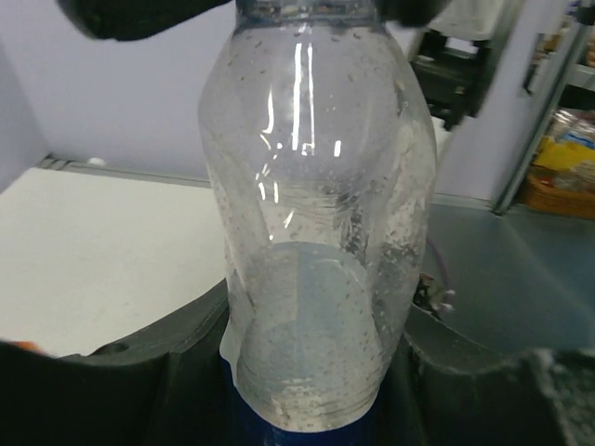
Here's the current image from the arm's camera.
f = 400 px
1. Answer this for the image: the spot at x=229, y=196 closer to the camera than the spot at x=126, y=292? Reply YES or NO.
YES
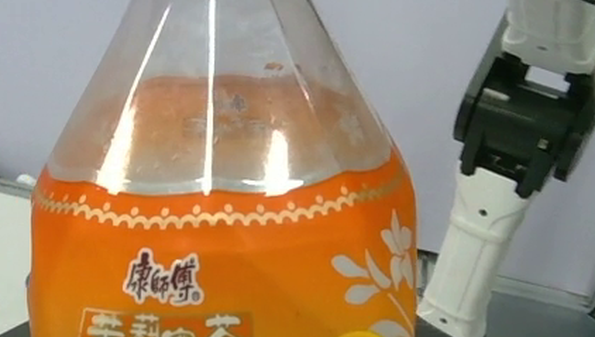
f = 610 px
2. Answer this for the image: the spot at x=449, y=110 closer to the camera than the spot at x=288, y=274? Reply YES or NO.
NO
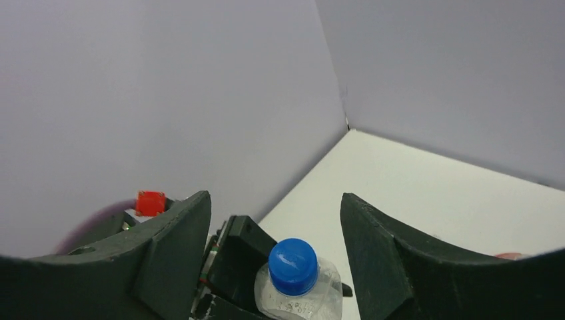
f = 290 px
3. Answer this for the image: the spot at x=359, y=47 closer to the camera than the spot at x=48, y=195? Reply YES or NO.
NO
